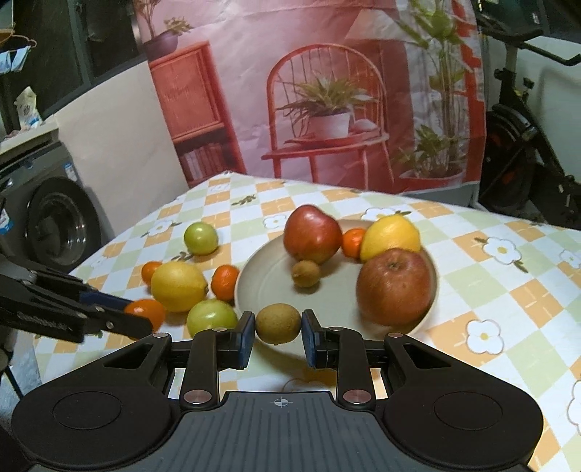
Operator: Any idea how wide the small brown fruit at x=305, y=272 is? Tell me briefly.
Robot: Probably around 2.8 centimetres.
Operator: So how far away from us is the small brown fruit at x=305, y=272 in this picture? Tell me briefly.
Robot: Approximately 25.9 centimetres.
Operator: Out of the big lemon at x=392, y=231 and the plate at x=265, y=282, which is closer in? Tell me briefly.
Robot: Should be the big lemon.
